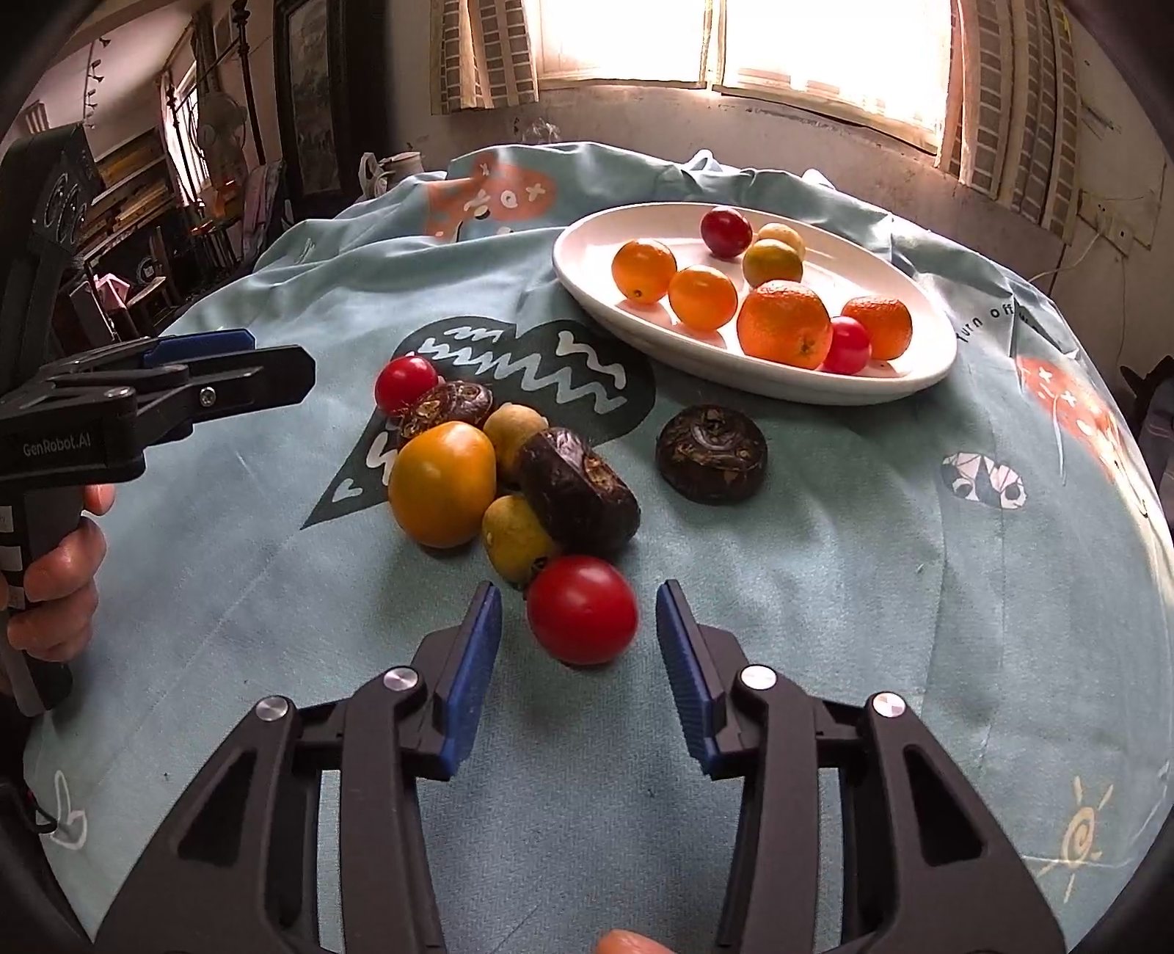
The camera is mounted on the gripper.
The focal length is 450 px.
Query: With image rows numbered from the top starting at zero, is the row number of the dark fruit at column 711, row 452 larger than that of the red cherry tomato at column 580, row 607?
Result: no
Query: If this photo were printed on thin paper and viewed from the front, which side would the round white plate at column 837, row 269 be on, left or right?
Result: right
